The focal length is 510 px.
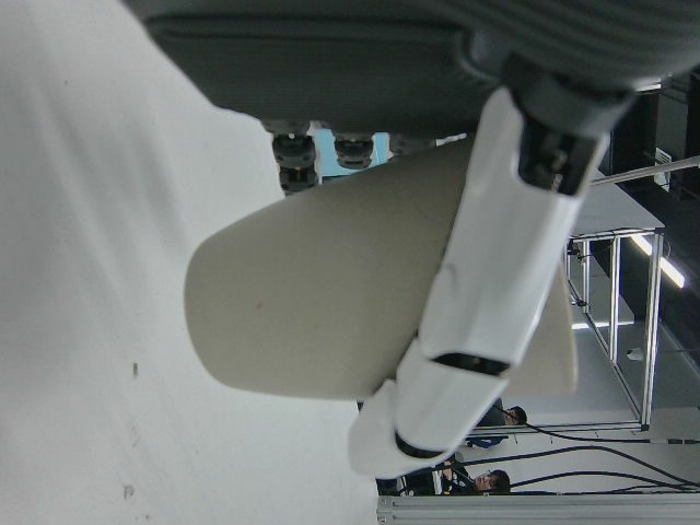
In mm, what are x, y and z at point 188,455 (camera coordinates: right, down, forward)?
(-99, 118, 306)

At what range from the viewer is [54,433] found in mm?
210

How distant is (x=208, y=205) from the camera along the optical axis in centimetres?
36.0

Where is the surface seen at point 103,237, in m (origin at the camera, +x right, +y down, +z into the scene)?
(-0.123, -0.011, 0.251)

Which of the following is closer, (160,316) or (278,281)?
(278,281)

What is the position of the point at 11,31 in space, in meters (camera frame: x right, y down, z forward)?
(-0.141, -0.095, 0.208)

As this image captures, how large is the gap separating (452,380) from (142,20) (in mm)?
75

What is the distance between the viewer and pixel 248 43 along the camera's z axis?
2.91 inches

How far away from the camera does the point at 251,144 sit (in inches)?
17.66

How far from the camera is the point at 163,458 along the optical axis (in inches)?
11.07

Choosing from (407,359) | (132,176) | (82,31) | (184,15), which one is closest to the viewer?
(184,15)

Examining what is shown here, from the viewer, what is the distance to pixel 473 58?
0.07 m

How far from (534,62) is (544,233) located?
0.95 inches

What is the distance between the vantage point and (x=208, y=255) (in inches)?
5.30

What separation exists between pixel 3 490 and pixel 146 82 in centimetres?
22.2

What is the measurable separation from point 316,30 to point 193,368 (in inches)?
11.19

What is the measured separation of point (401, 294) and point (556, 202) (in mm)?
43

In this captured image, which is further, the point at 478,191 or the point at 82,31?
the point at 82,31

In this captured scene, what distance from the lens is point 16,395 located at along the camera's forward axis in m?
0.19

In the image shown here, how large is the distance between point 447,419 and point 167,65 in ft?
1.02

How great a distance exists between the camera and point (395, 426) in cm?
10.3

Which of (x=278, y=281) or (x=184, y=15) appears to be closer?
(x=184, y=15)

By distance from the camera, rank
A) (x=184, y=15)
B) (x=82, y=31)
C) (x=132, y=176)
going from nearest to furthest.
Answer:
(x=184, y=15) → (x=82, y=31) → (x=132, y=176)
